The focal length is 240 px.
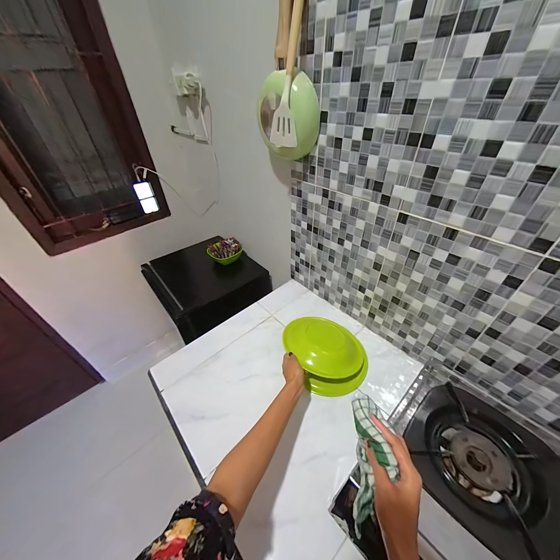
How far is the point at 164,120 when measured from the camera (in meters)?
1.202

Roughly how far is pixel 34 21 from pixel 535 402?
188.0 centimetres

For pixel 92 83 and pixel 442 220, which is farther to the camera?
pixel 92 83

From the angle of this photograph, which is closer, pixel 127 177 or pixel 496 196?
pixel 496 196

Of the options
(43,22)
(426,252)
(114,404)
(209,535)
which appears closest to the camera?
(209,535)

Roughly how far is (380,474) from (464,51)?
61.6 cm

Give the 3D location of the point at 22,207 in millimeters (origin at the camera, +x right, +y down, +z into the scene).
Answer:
(-1075, -303, 995)

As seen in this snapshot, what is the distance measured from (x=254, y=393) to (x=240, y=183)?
1109 millimetres

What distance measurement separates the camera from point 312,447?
1.739 ft

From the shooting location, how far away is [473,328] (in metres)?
0.528

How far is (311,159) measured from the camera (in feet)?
2.116

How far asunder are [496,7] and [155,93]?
4.240ft

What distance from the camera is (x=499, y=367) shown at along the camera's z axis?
1.708 feet

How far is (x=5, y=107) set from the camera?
991 mm

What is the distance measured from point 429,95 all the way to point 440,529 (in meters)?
0.696

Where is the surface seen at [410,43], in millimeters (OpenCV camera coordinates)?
(215, -390, 393)

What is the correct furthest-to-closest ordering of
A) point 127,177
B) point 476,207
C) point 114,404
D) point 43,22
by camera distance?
point 114,404 > point 127,177 > point 43,22 > point 476,207

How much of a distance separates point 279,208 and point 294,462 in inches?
49.33

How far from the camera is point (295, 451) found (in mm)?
530

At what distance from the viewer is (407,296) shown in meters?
0.614

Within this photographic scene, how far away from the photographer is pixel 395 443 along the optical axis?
338 mm

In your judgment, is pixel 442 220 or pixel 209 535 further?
pixel 442 220

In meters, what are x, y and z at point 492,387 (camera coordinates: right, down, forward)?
(0.487, 0.246, 0.547)
